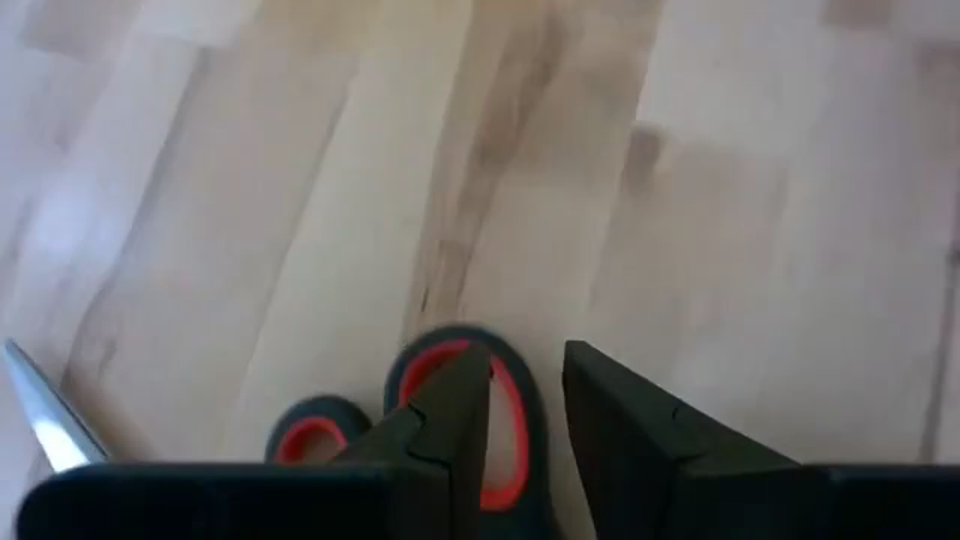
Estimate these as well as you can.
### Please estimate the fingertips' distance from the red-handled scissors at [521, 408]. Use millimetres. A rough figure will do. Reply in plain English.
20 millimetres from the fingertips.

